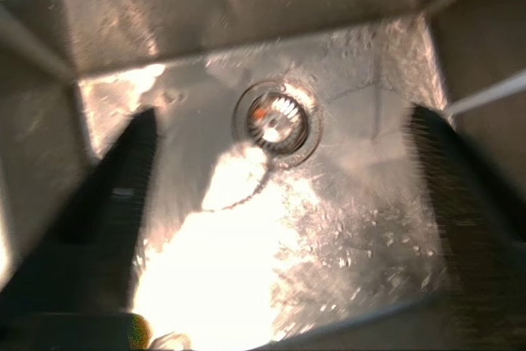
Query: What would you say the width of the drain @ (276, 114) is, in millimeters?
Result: 114 millimeters
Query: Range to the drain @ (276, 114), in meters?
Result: 0.515 meters
